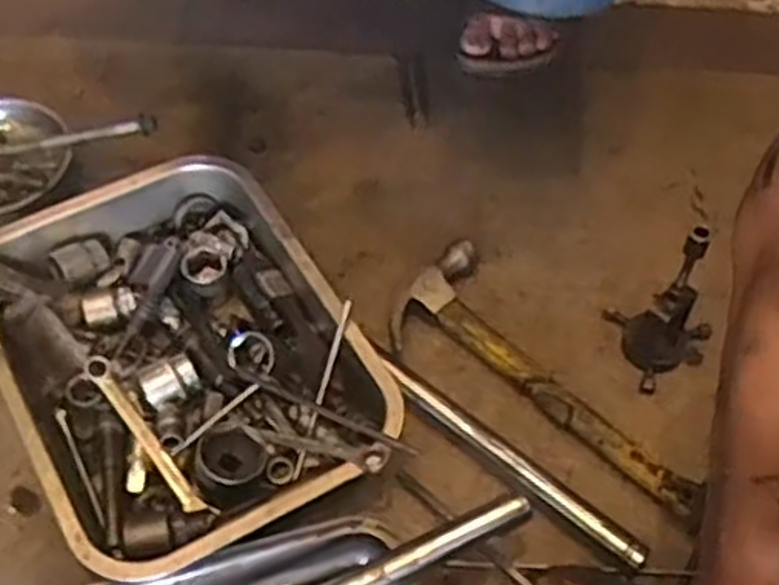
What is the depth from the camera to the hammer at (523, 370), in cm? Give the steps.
Opposite edges: (437, 260), (691, 530)
True size parallel to the image plane: about 31.9 cm
Size in pixels = sqrt((691 - 437)^2 + (530 - 260)^2) = 371 px
Focal length: about 940 px
Depth = focal length * true size / size in pixels = 940 * 31.9 / 371 = 80.8 cm
